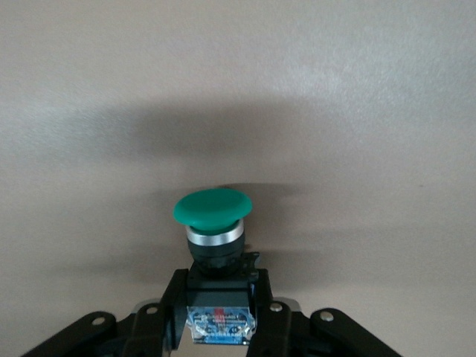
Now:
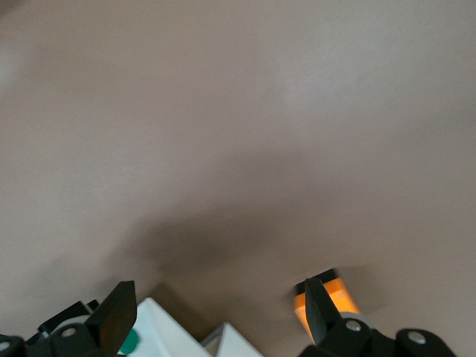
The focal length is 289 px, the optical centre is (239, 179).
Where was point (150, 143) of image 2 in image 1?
out of view
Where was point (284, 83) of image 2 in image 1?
[163, 180]
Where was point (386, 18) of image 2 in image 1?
[445, 119]
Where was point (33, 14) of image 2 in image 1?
out of view
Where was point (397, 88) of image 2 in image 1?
[406, 280]
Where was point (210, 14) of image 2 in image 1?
out of view
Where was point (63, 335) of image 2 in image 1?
on the gripper
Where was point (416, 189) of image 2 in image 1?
out of view
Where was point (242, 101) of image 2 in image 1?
[64, 184]
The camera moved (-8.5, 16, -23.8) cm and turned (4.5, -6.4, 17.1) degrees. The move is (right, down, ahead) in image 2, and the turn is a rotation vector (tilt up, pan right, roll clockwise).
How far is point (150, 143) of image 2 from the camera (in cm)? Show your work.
Match in image 1: out of view, so can't triangulate
Estimated depth: about 45.8 cm
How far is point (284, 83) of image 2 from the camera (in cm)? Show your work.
Match in image 1: (163, 180)
Lens distortion: small
With the camera's turn undone = (163, 180) rotated by (-4.5, 6.4, -17.1) degrees = (203, 219)
Disparity in y = 219 - 83 = 136 px
Pixels from centre = 219 - 179 = 40 px
Depth = (focal length * move down - pixels from centre * move ahead) / disparity = (289 * 16 - 40 * (-23.8)) / 136 = (4624 - (-952)) / 136 = 5576 / 136 = 41.0 cm
